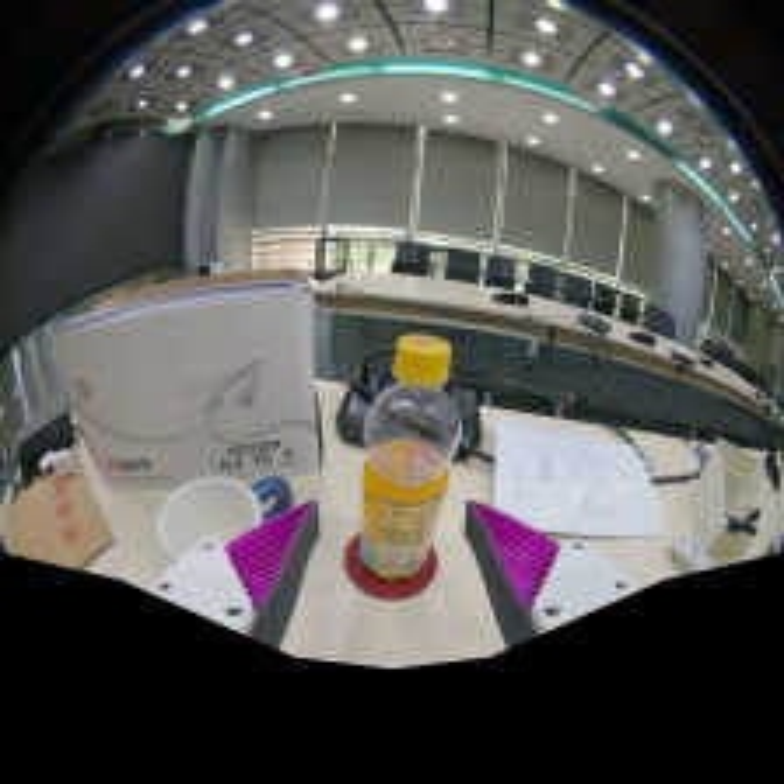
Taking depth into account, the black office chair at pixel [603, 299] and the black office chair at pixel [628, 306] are 69.3 cm apart.
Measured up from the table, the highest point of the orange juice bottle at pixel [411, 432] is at 21.3 cm.
